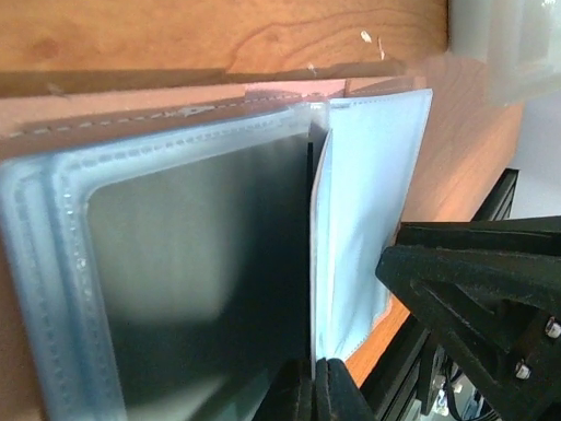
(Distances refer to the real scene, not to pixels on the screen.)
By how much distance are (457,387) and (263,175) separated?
36.8 centimetres

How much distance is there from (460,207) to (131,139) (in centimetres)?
29.1

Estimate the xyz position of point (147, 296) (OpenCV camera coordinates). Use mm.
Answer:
(-23, 15, 75)

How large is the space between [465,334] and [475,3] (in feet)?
0.442

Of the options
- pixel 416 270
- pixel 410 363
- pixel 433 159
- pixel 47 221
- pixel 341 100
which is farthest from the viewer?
pixel 410 363

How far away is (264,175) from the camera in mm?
96

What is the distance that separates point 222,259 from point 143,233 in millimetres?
22

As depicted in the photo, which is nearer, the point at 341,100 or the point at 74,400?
the point at 74,400

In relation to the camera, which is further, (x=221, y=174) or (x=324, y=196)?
(x=324, y=196)

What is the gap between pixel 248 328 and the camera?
0.104 m

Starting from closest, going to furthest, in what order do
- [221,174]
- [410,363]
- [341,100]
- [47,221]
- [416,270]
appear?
[47,221], [221,174], [341,100], [416,270], [410,363]

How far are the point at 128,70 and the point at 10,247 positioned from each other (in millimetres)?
31

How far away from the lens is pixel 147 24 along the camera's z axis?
70 millimetres

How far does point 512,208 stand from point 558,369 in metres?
0.548

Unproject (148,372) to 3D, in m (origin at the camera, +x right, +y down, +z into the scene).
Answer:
(-0.024, 0.030, 0.079)

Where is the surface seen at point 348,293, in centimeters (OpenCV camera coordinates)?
(2.4, 2.9, 14.9)

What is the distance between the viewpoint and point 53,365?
64mm

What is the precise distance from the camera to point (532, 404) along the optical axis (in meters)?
0.138

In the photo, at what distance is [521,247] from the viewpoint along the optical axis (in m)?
0.161

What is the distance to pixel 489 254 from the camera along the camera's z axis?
145 mm

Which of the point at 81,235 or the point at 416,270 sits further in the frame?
the point at 416,270

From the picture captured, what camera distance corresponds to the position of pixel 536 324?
0.141m

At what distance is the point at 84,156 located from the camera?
0.061 meters
